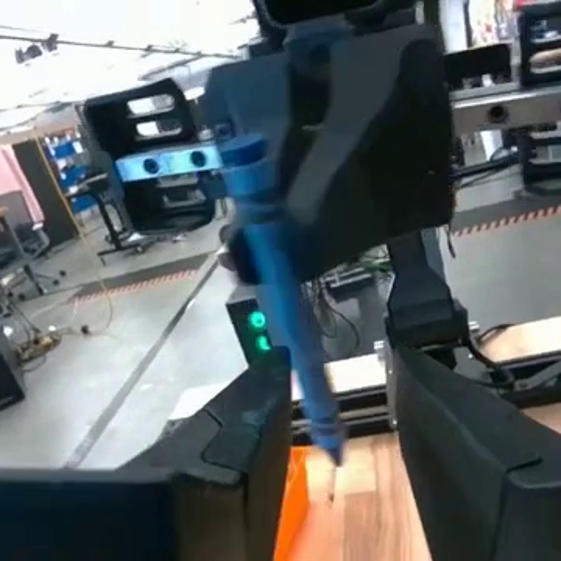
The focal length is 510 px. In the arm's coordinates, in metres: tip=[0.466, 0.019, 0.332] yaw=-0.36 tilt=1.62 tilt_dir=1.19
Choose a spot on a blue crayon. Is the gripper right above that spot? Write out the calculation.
Blue crayon: pixel (276, 289)
Going straight down, the gripper lands at: (349, 372)
Offset right in the picture ≈ -0.009 m
Offset up in the picture ≈ -0.001 m
Picture right, in the arm's axes = (cos(yaw), sin(yaw)) = (cos(-0.36), sin(-0.36)) = (0.936, -0.352)
Picture up, in the arm's axes = (-sin(yaw), cos(yaw)) = (0.352, 0.936)
Move = offset right * picture right + offset up * picture up = -0.009 * (0.936, -0.352) + (-0.001) * (0.352, 0.936) = (-0.009, 0.002) m
New position = tip + move = (0.466, 0.019) + (-0.009, 0.002) = (0.457, 0.021) m
Distance to move = sqrt((-0.009)^2 + 0.002^2) = 0.009 m
Lined up (within 0.02 m)? 0.009 < 0.02, so yes
